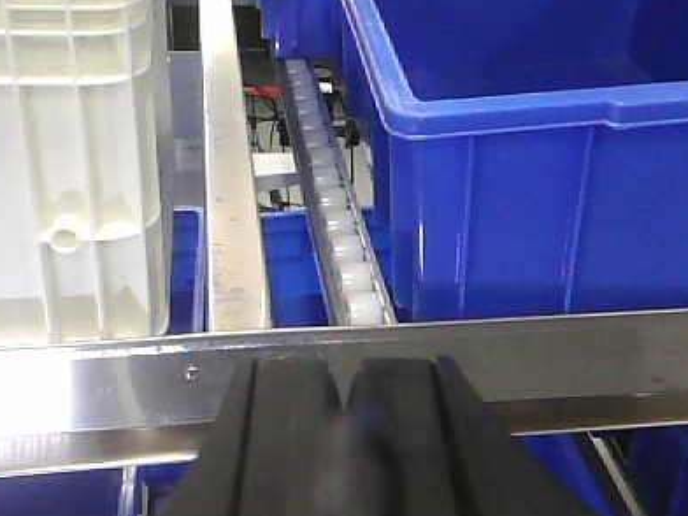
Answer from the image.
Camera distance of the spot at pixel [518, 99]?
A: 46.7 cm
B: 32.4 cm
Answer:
A
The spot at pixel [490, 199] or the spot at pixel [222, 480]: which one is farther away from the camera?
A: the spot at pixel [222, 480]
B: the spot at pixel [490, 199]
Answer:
B
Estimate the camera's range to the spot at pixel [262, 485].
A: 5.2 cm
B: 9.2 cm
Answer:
B
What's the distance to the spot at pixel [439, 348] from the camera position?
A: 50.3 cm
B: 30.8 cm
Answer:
A
